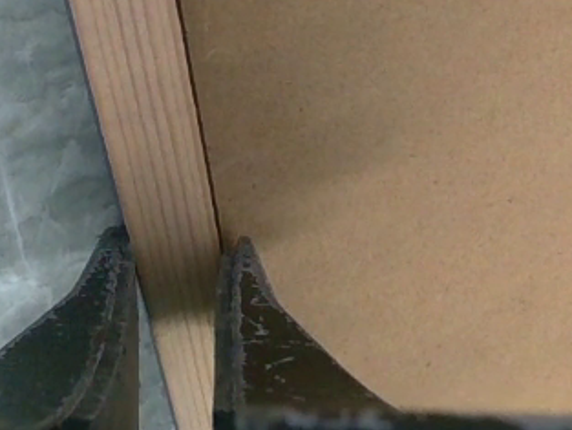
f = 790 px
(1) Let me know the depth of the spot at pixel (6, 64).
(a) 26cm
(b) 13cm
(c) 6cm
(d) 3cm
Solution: b
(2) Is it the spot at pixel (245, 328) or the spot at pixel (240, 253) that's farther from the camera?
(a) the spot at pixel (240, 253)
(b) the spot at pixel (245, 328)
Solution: a
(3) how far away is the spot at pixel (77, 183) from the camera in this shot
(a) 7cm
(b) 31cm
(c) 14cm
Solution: c
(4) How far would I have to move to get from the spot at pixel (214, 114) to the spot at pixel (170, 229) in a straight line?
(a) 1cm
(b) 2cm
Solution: b
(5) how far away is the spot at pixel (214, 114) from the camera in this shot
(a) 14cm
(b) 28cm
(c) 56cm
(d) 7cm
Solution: a
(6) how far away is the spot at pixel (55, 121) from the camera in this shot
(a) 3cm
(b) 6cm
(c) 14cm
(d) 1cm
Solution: c
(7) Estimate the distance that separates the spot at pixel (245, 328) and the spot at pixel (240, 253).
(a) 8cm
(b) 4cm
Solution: b
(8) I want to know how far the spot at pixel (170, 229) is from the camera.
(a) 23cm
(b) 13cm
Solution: b
